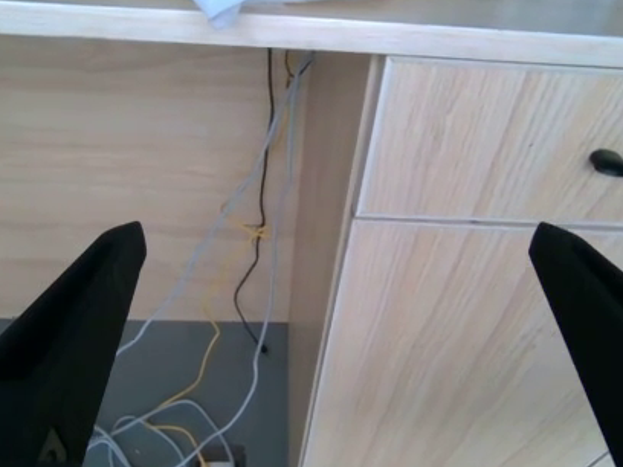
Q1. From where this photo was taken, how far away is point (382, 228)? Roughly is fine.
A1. approx. 38 cm

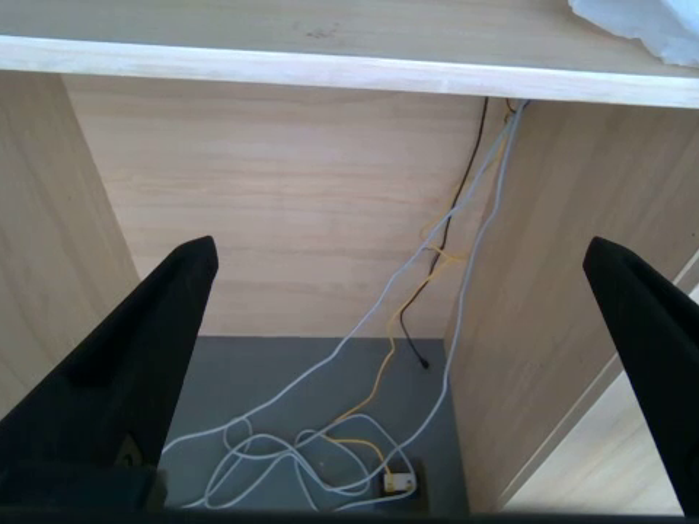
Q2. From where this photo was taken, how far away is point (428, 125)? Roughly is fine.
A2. approx. 83 cm

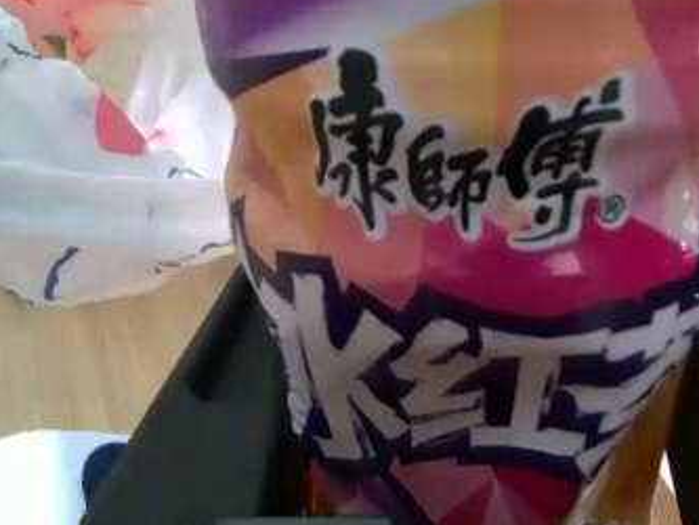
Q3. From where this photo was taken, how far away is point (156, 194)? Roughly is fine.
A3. approx. 24 cm

